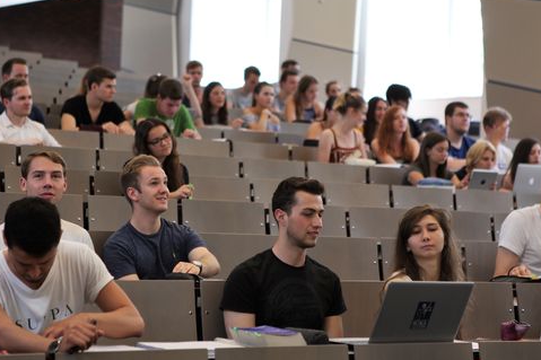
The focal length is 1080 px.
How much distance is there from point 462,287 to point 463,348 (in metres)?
0.21

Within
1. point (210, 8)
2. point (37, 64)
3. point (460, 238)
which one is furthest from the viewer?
point (210, 8)

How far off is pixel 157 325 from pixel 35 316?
1.86 ft

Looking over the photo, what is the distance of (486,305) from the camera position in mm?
4020

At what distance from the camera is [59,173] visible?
373 cm

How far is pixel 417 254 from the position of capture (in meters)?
3.87

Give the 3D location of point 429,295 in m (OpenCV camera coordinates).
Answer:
(0.43, 0.31, 2.96)

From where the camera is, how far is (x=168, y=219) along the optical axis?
471 centimetres

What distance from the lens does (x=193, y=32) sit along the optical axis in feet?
46.1

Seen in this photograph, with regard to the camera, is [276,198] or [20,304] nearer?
[20,304]

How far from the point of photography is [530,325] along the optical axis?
408cm

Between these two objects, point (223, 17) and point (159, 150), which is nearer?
point (159, 150)

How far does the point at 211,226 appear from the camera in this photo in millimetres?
4827

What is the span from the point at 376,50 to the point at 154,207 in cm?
791

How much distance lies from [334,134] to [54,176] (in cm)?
338

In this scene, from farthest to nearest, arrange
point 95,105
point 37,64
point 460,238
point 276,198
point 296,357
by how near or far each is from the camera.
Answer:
point 37,64 → point 95,105 → point 460,238 → point 276,198 → point 296,357

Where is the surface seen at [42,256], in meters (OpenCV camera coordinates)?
(-0.58, 0.20, 2.75)

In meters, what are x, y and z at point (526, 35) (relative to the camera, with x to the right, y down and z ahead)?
(2.24, -1.26, 9.52)

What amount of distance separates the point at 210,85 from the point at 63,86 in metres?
2.05

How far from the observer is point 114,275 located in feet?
12.5

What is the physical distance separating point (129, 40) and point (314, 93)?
610cm

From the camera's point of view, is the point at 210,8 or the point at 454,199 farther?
the point at 210,8

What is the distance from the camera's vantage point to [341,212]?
5.26m
